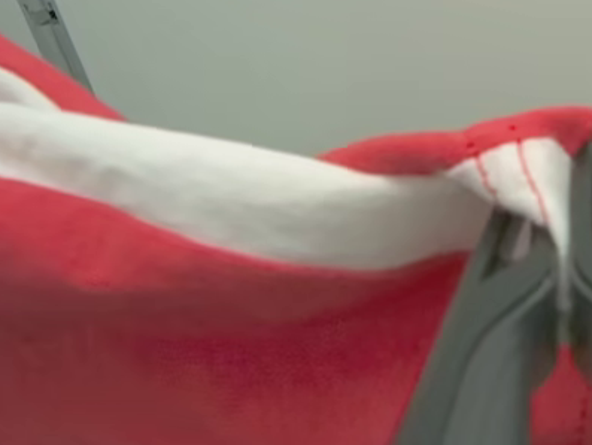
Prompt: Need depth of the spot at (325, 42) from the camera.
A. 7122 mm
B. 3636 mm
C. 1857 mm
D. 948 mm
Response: D.

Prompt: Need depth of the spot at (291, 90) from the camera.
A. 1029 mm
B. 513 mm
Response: A.

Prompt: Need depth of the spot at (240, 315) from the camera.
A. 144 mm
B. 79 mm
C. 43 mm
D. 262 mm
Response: A.

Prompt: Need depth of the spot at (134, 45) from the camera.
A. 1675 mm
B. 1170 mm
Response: B.

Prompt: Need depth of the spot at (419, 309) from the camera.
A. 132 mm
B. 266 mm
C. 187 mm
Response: A.

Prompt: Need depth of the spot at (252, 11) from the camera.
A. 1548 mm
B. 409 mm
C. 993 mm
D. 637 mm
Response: C.

